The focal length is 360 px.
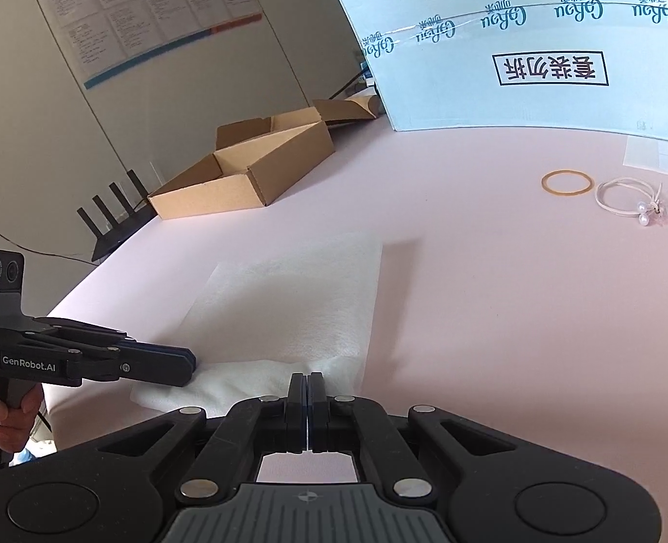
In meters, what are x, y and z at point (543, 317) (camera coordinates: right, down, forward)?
(0.102, 0.020, 0.153)

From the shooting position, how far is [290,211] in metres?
0.37

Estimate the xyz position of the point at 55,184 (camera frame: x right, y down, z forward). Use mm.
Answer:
(-1141, -389, 1152)

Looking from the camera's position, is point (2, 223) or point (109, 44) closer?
point (2, 223)

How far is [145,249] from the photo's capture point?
0.48 metres

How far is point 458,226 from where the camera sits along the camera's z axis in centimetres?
24.1

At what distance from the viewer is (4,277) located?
186mm

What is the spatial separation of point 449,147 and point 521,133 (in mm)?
86

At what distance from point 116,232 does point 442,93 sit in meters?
1.26

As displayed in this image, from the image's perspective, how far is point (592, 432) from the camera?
0.10 meters

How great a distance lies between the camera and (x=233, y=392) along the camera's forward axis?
176mm

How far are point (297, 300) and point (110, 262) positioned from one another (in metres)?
0.44

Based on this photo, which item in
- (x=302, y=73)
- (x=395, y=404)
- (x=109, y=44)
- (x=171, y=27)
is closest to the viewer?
(x=395, y=404)

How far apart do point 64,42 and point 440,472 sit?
6.172 ft

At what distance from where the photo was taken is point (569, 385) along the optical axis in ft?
0.39

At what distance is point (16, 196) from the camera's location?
102.4 centimetres

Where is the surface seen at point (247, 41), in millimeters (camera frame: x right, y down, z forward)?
(-460, -1329, 1731)

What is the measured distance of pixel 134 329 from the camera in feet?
0.97

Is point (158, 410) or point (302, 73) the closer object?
point (158, 410)

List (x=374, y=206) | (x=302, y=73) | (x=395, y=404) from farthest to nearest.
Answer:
(x=302, y=73), (x=374, y=206), (x=395, y=404)

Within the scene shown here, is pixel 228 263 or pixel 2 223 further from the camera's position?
pixel 2 223

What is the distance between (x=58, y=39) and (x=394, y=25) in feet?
5.29

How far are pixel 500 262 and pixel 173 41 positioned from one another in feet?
6.25
